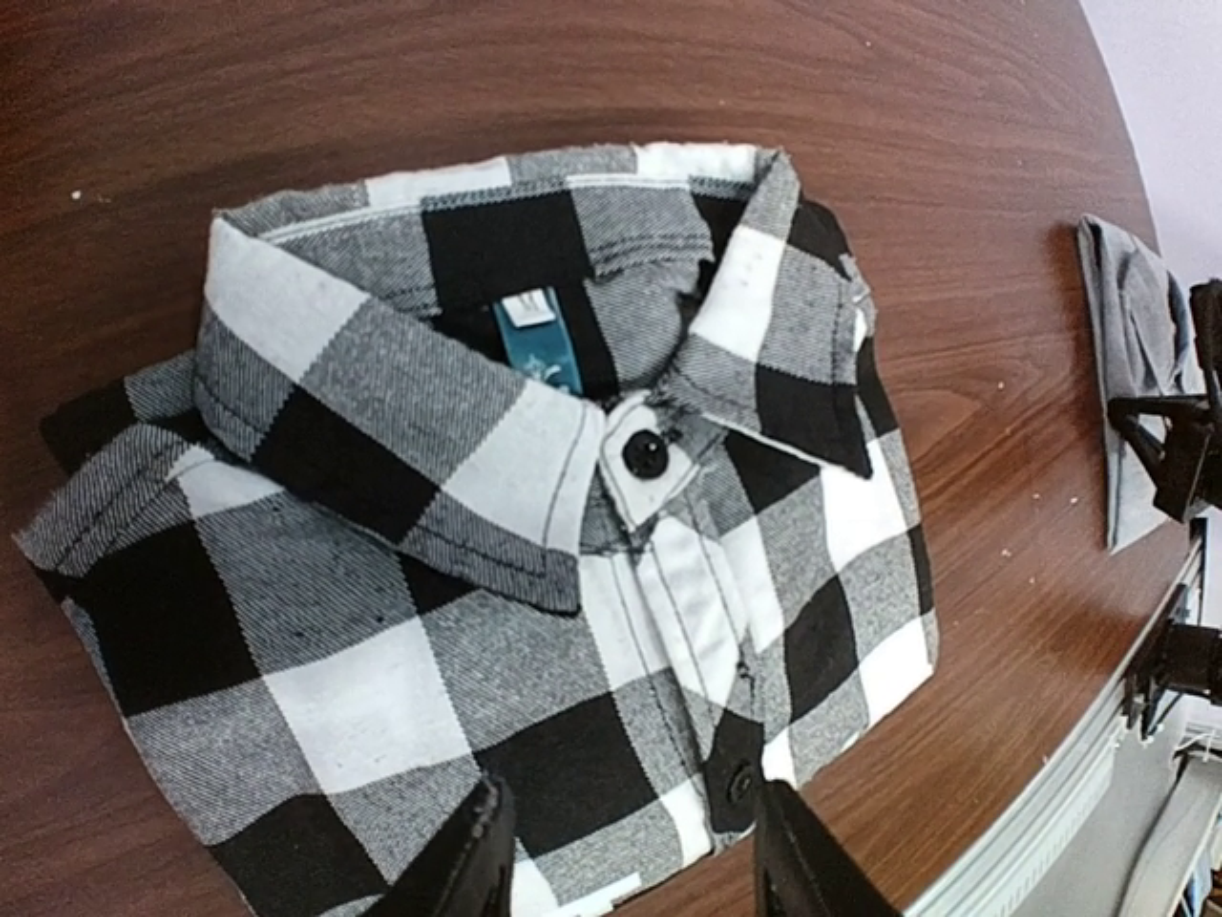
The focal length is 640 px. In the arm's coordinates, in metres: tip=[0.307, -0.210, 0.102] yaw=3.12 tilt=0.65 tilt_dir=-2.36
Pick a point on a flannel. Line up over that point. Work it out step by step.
Flannel: at (363, 568)
Where the gripper would land: (522, 710)
Offset right in the image ~ -0.035 m
Offset up in the image ~ 0.034 m
Image right, in the arm's axes = (cos(yaw), sin(yaw)) = (cos(3.12), sin(3.12)) = (-1.000, 0.022)
Image up, in the arm's axes = (-sin(yaw), cos(yaw)) = (-0.022, -1.000)
Move = offset right * image right + offset up * image up = -0.035 * (-1.000, 0.022) + 0.034 * (-0.022, -1.000) = (0.034, -0.035) m
Goal = tip + move = (0.307, -0.210) + (0.034, -0.035) = (0.341, -0.245) m
Distance to move = sqrt(0.034**2 + (-0.035)**2) = 0.049 m
Already lined up (within 0.02 m)? 0.049 >= 0.02, so no
